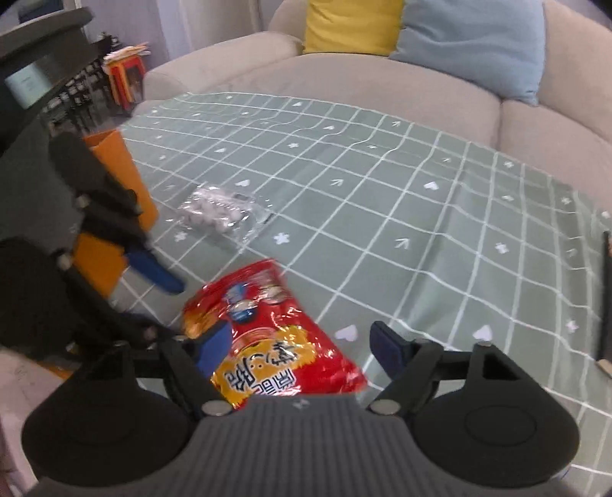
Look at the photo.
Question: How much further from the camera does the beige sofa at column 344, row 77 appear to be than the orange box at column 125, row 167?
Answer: 0.313 metres.

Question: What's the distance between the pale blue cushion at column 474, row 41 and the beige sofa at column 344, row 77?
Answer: 0.387 metres.

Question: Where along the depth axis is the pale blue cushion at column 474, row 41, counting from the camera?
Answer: 0.475 metres.

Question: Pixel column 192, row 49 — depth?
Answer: 1.795 metres.

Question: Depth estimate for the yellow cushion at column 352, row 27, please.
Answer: 0.697 metres.

